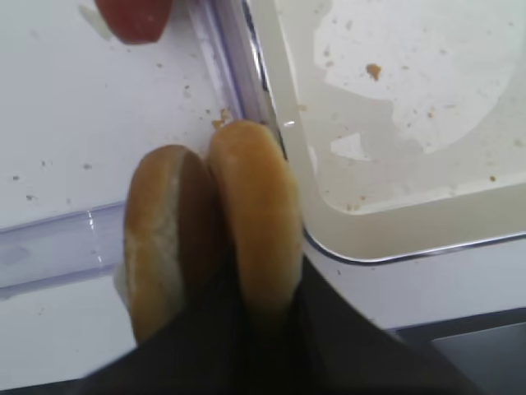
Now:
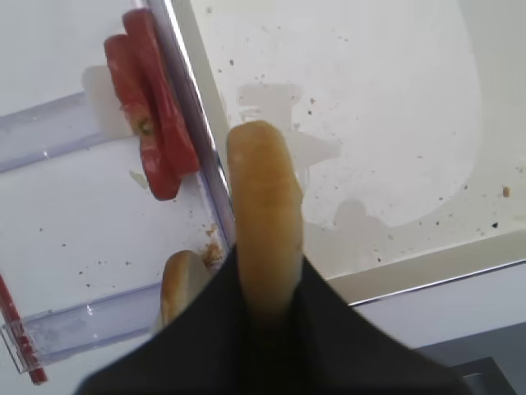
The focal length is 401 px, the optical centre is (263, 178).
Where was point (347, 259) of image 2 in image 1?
[437, 176]
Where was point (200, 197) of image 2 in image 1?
[203, 59]
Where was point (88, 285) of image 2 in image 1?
[29, 197]
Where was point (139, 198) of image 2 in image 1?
[99, 58]
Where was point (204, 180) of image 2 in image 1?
[210, 29]
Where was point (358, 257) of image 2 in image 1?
[456, 173]
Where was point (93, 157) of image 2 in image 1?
out of view
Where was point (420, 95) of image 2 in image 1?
out of view
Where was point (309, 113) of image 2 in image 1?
out of view
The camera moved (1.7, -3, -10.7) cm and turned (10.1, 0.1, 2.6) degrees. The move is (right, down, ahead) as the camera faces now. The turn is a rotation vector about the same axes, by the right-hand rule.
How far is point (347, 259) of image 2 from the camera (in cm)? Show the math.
Same point in image 1: (437, 176)
Lens distortion: small
Corrected for the turn = (437, 176) rotated by (-10.1, -0.1, -2.6) degrees = (440, 239)
Shift in x = 440 - 347 = 93 px
Pixels from centre = 440 - 263 = 177 px
Depth = (focal length * move right - pixels from centre * move ahead) / shift = (401 * 1.7 - 177 * (-10.7)) / 93 = (681.7 - (-1893.9)) / 93 = 2575.6 / 93 = 27.7 cm
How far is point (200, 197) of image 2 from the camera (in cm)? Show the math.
Same point in image 1: (203, 59)
Lens distortion: small
Corrected for the turn = (203, 59) rotated by (-10.1, -0.1, -2.6) degrees = (201, 135)
Shift in y = 135 - 197 = -62 px
Pixels from centre = 135 - 178 = -43 px
Depth = (focal length * move down - pixels from centre * move ahead) / shift = (401 * (-3) - (-43) * (-10.7)) / (-62) = (-1203 - 460.1) / (-62) = -1663.1 / (-62) = 26.8 cm
